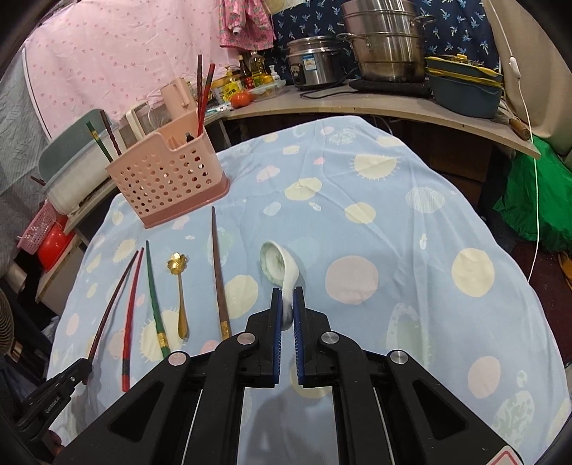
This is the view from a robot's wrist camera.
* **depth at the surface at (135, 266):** 11.4 inches
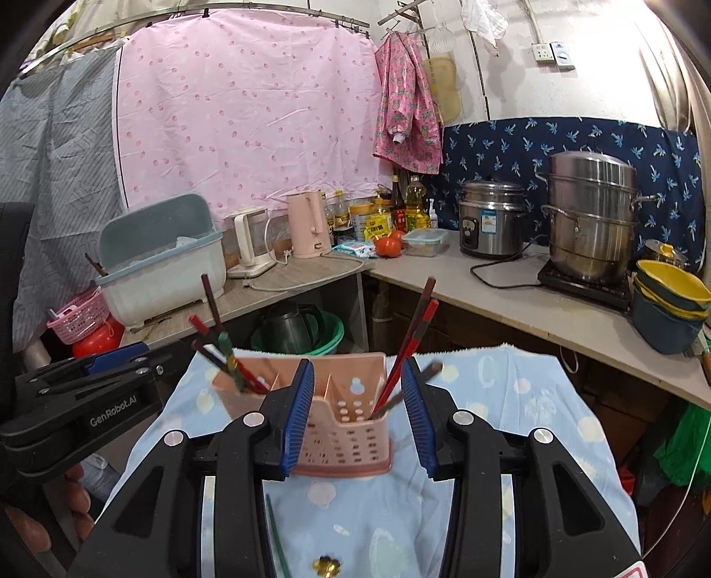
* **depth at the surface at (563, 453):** 2.1 inches
